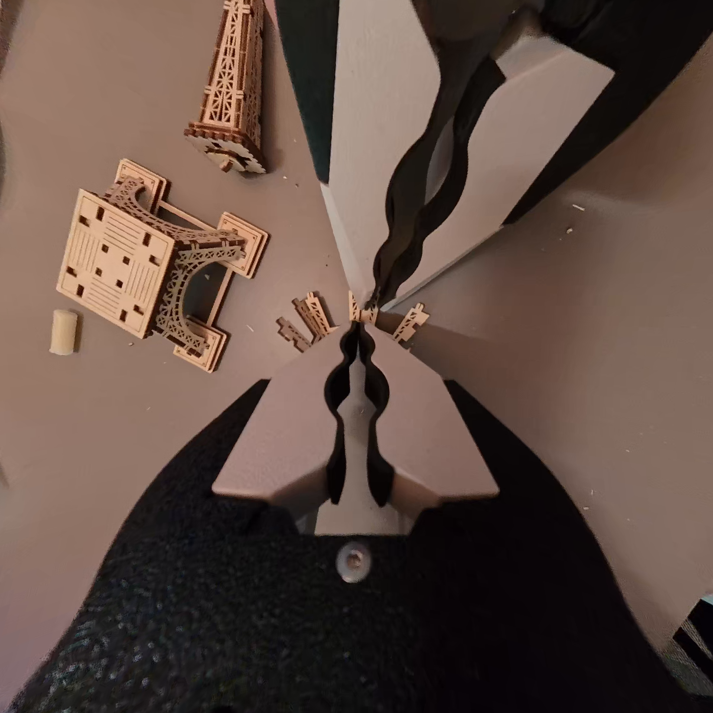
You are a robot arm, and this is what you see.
Depth reading at the spot at (82, 13)?
1. 264 mm
2. 487 mm
3. 144 mm
4. 78 mm
3. 144 mm
Work out whether the spot at (395, 464) or the spot at (96, 523) is the more distant one.
1. the spot at (96, 523)
2. the spot at (395, 464)
1. the spot at (96, 523)
i need the depth for the spot at (14, 399)
1. 95 mm
2. 819 mm
3. 195 mm
4. 400 mm
3. 195 mm
ok so the spot at (354, 353) and the spot at (375, 198), which one is further away from the camera in this shot
1. the spot at (375, 198)
2. the spot at (354, 353)
2. the spot at (354, 353)
